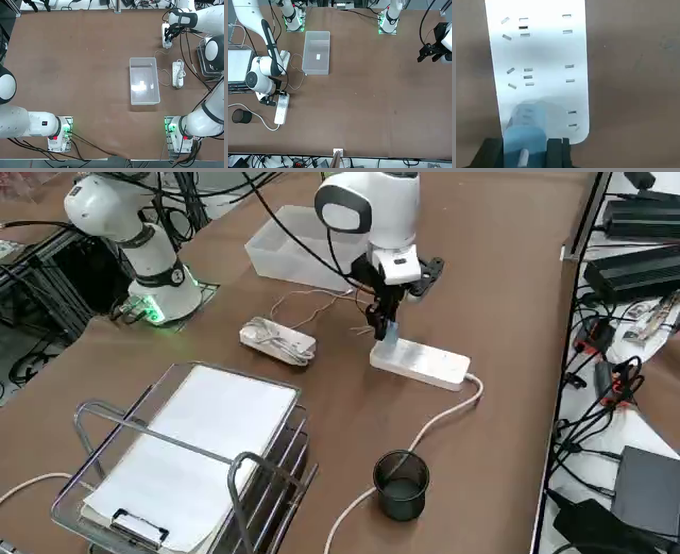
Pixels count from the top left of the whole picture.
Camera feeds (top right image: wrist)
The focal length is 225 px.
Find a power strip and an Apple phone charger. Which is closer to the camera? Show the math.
Power strip: at (535, 14), depth ≈ 18.0 cm
Apple phone charger: at (525, 138), depth ≈ 13.0 cm
Compare the depths: 13.0 < 18.0
Answer: Apple phone charger
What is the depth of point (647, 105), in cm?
22.6
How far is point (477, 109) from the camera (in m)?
0.220
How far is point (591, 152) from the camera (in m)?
0.236
